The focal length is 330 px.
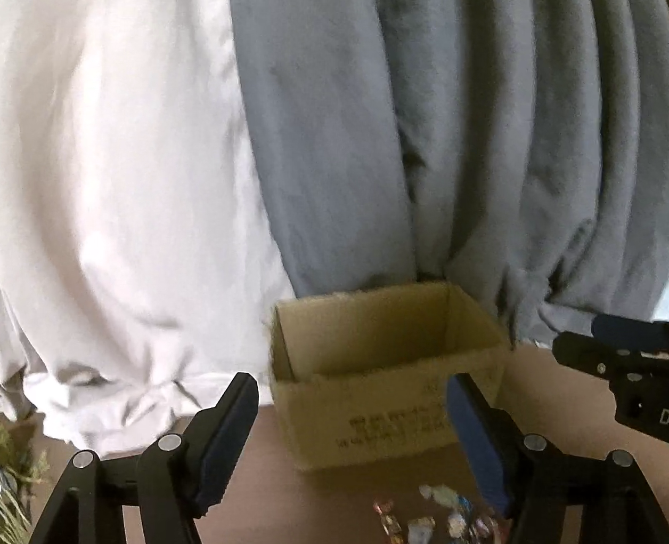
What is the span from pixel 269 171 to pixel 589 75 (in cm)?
43.4

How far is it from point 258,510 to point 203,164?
35.9 cm

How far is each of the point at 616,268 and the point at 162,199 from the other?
24.01 inches

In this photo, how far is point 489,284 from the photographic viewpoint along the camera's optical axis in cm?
37.8

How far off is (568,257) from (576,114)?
22.4 centimetres

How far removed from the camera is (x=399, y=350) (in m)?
0.44

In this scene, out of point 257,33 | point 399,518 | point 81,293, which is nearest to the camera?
point 399,518

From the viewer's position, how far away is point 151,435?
0.37m

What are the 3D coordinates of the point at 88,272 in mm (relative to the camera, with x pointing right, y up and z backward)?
(-301, 5, -317)

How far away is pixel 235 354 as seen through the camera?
394mm

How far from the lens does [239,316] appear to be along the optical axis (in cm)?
36.1

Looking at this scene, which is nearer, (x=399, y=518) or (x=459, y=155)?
(x=399, y=518)

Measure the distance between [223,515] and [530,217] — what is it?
556 mm

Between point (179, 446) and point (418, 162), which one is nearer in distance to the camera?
point (179, 446)

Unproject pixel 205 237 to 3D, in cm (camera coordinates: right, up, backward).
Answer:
(-12.8, 3.5, -30.6)

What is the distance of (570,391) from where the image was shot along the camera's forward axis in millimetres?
371

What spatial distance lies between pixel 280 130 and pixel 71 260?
0.29 m

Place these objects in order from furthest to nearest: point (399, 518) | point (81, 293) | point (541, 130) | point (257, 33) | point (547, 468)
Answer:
point (541, 130) > point (81, 293) > point (257, 33) > point (399, 518) > point (547, 468)

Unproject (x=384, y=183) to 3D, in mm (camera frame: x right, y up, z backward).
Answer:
(50, 91, -325)

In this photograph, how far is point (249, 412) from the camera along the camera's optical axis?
0.10 m

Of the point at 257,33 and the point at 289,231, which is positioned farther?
the point at 289,231

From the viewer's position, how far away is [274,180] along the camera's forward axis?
1.207 feet

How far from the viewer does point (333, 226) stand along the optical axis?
370mm
